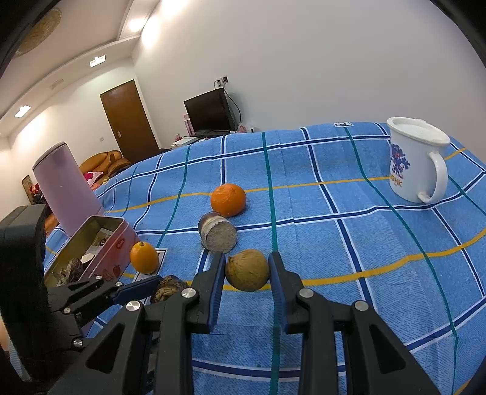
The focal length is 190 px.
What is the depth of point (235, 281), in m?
0.107
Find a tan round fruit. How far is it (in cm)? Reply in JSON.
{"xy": [247, 270], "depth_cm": 10.5}
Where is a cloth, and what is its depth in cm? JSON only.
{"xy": [336, 228], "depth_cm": 18.2}
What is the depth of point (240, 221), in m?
0.234
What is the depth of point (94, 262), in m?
0.166
